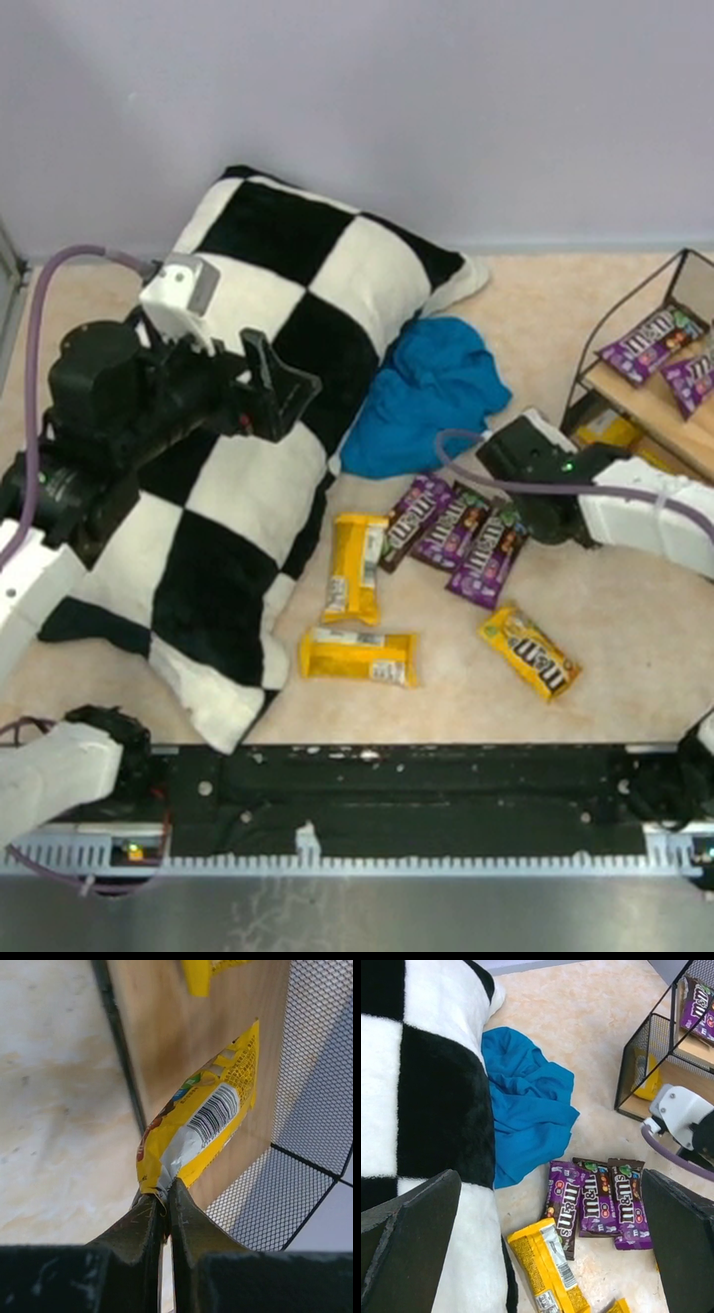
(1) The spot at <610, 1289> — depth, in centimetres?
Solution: I'd estimate 42.7 cm.
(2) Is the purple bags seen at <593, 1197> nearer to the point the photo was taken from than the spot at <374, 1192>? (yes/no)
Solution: No
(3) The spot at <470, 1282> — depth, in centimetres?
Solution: 24.9 cm, roughly.
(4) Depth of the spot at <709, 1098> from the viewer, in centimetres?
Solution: It's 61.3 cm away.
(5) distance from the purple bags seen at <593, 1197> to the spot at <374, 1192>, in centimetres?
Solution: Approximately 30.4 cm.
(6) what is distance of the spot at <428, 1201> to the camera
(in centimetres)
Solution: Roughly 11.0 cm.
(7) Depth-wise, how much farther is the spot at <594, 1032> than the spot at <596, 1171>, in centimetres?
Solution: 14.6 cm.
